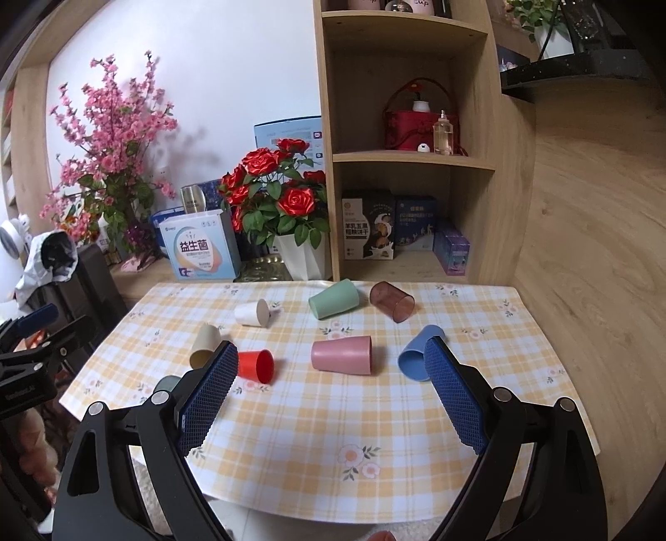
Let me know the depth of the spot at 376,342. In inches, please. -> 20.4in
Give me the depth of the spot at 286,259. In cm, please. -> 71.3cm
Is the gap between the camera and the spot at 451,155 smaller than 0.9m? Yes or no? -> yes
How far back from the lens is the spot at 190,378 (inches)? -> 3.2in
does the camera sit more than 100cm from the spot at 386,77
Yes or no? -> no
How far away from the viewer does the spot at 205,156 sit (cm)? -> 90.6cm
